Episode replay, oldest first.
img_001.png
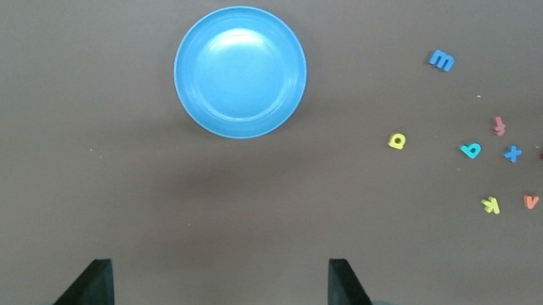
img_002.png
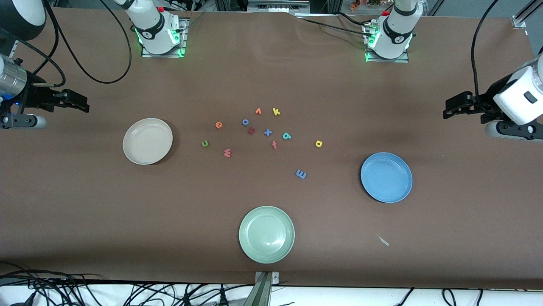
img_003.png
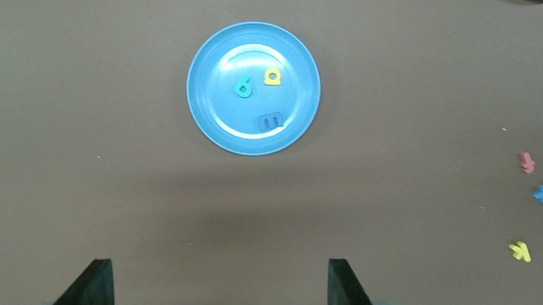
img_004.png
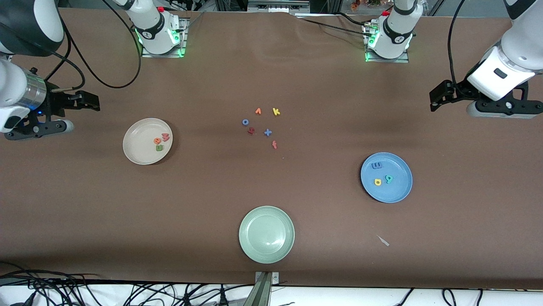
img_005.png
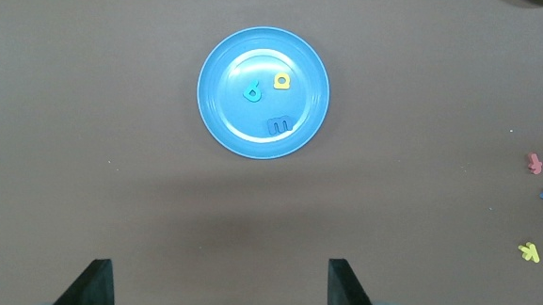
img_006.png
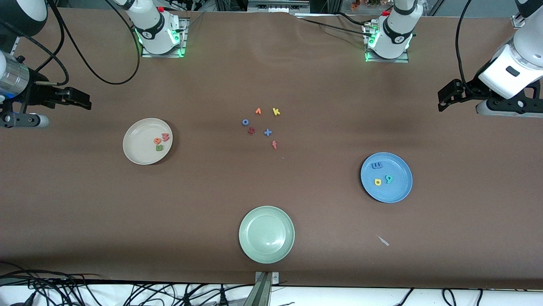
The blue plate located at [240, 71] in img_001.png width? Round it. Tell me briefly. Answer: Looks like 20 centimeters.
